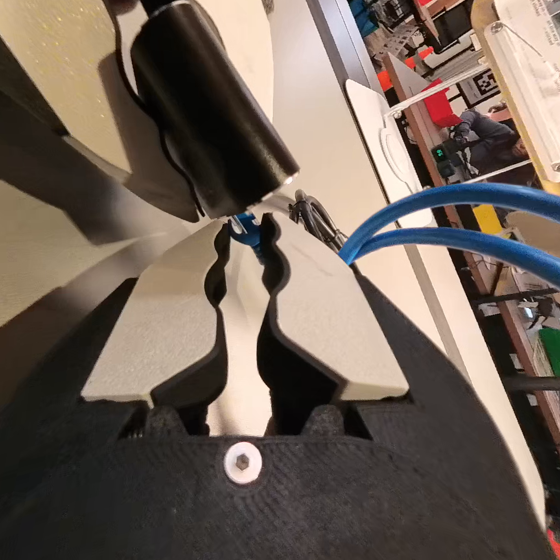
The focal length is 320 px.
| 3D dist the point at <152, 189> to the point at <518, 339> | 179.3 centimeters |
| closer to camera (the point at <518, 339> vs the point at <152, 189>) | the point at <152, 189> |
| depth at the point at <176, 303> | 8.4 centimeters |
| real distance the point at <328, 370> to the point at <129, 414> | 4.1 centimeters |
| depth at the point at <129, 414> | 6.2 centimeters |
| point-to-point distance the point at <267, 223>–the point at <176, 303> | 5.2 centimeters |
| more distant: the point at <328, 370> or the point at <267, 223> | the point at <267, 223> |
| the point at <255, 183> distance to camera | 8.0 centimeters |
